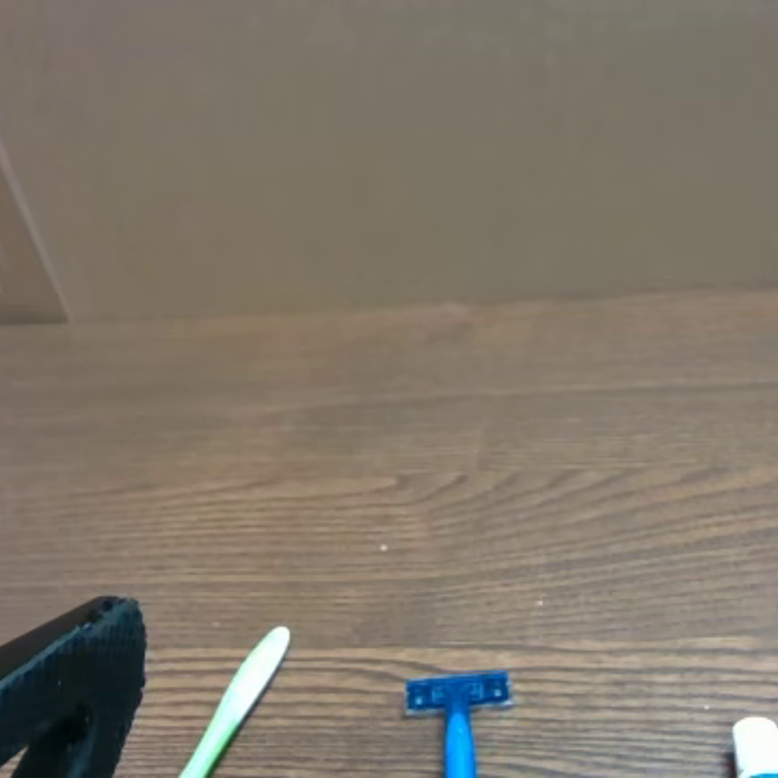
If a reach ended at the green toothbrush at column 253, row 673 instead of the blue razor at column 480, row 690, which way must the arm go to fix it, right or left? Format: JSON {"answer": "right"}
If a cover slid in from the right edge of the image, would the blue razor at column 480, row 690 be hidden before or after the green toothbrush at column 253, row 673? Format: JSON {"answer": "before"}
